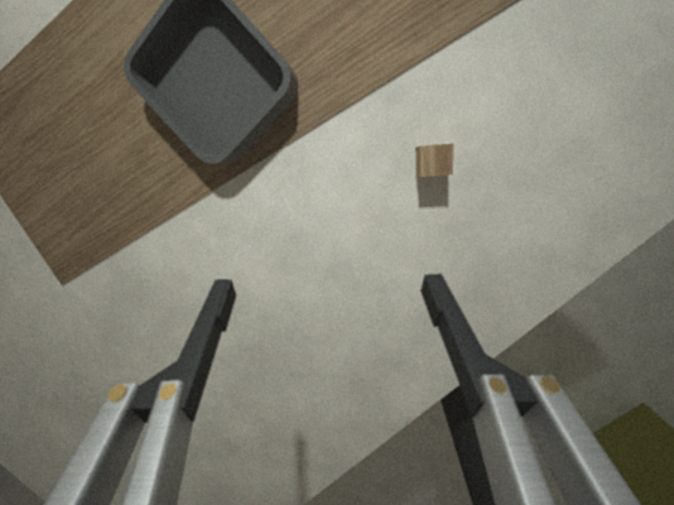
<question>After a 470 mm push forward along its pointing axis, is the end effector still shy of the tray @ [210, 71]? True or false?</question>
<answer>False</answer>
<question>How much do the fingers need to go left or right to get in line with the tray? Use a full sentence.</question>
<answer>The left/right displacement of the tray relative to the tool tip is 99 mm left.</answer>
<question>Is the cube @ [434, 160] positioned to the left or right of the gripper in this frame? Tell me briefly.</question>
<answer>Measured against the claw, the cube @ [434, 160] lies right.</answer>
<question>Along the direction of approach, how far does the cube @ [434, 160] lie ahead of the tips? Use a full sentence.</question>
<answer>Ignoring sideways offset, the cube @ [434, 160] is ahead of the fingertips along the approach axis by 114 mm.</answer>
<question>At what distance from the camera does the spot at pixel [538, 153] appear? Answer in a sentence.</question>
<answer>The distance from the camera to the spot at pixel [538, 153] comes out to 222 mm.</answer>
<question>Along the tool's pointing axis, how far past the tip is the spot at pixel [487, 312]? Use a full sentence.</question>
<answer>Along the tool axis, the spot at pixel [487, 312] sits beyond the tool tip by 72 mm.</answer>
